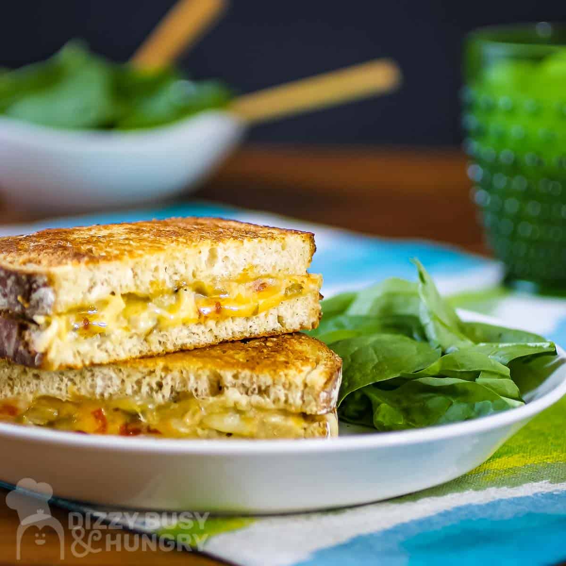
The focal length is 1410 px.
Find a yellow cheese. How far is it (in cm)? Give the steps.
Pixel: (180, 305)
Endpoints: (39, 323), (320, 280)
Size in pixels = sqrt((320 - 39)**2 + (323 - 280)**2) = 284 px
True size ~ 10.0 cm
Distance = focal length * true size / size in pixels = 1410 * 10.0 / 284 = 49.6 cm
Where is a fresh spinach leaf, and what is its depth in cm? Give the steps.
Pixel: (424, 404)
Endpoints: (339, 411), (519, 401)
Size in pixels = sqrt((519 - 339)**2 + (411 - 401)**2) = 180 px
True size ~ 6.3 cm
Distance = focal length * true size / size in pixels = 1410 * 6.3 / 180 = 49.4 cm
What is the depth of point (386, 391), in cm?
50.1
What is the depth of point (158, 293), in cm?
49.8
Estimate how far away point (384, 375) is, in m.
0.498
